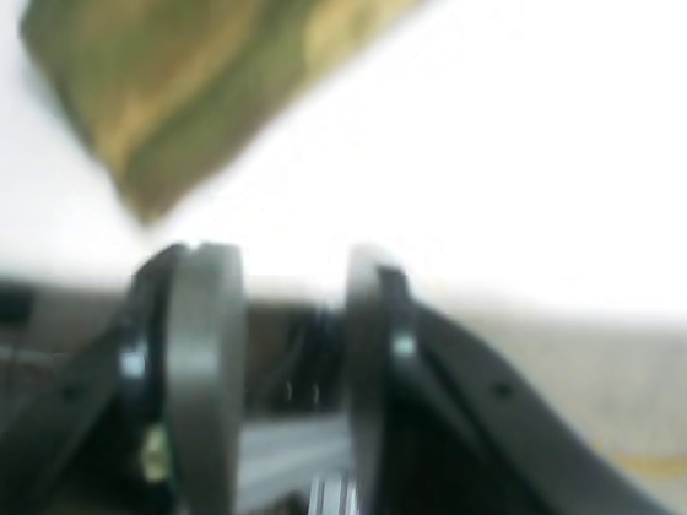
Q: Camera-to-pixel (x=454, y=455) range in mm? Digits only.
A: 77
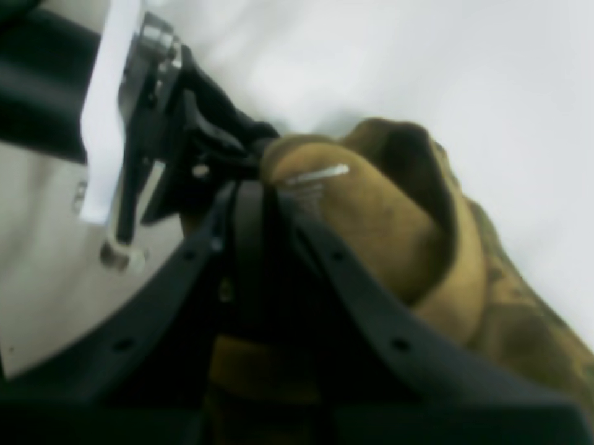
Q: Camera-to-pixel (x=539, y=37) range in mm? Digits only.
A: 210
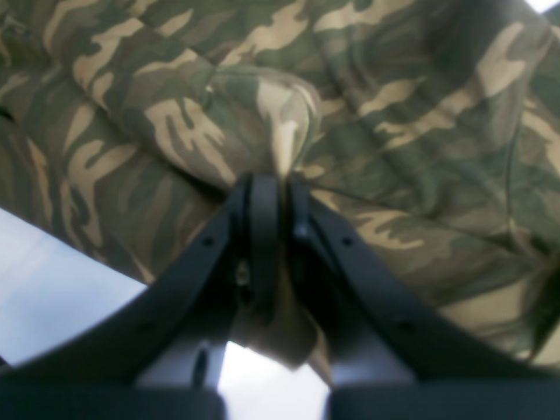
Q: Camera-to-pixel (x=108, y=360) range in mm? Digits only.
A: 49
